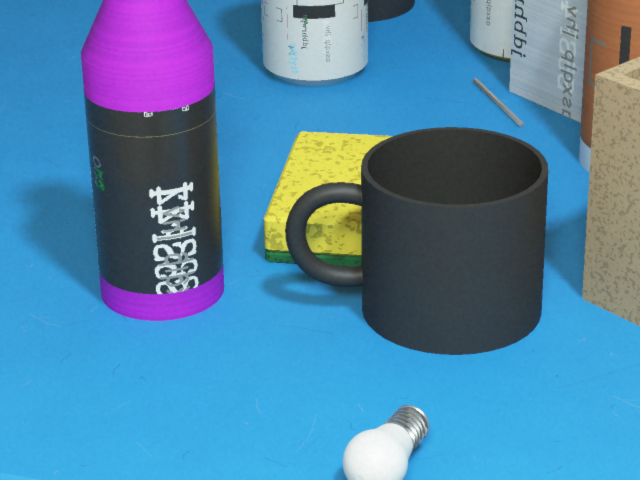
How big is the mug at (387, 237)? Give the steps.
True span ≈ 12.4 cm
Endpoints: (285, 233), (544, 245)
Span in pixels = √((544 - 285)² + (245 - 233)²) = 259 px
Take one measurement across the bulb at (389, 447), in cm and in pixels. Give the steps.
True span ≈ 2.2 cm
Endpoints: (361, 432), (408, 457)
Span in pixels = √((408 - 361)² + (457 - 432)²) = 53 px
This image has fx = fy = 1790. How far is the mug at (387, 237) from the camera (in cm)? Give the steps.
Depth = focal length × true span / span in pixels = 1790 × 12.4 / 259 = 85.7 cm
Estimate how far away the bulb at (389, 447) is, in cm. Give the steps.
Depth = focal length × true span / span in pixels = 1790 × 2.2 / 53 = 74.3 cm
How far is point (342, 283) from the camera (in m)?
0.872
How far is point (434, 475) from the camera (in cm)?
75.9
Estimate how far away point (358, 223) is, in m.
0.910
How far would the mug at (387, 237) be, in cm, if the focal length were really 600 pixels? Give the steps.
Depth = focal length × true span / span in pixels = 600 × 12.4 / 259 = 28.7 cm
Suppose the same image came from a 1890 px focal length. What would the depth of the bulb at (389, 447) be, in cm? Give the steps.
Depth = focal length × true span / span in pixels = 1890 × 2.2 / 53 = 78.5 cm
